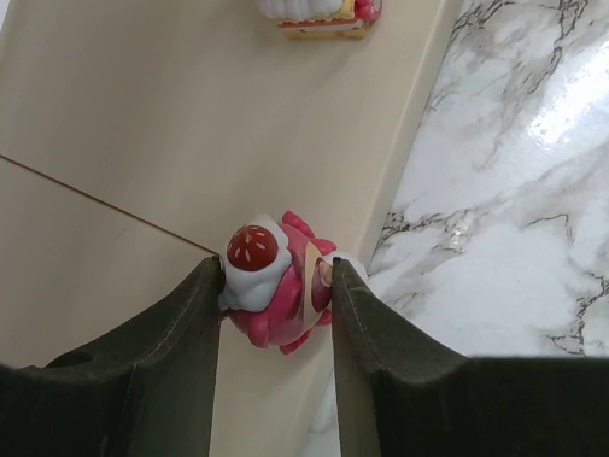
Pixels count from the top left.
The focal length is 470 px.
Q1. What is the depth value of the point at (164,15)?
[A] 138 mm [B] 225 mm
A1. [B] 225 mm

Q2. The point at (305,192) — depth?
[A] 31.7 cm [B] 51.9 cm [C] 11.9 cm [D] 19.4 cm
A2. [D] 19.4 cm

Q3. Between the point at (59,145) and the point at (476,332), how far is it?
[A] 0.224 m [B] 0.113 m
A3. [A] 0.224 m

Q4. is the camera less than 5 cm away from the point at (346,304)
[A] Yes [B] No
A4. [B] No

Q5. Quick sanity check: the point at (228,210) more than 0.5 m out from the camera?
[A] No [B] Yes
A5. [A] No

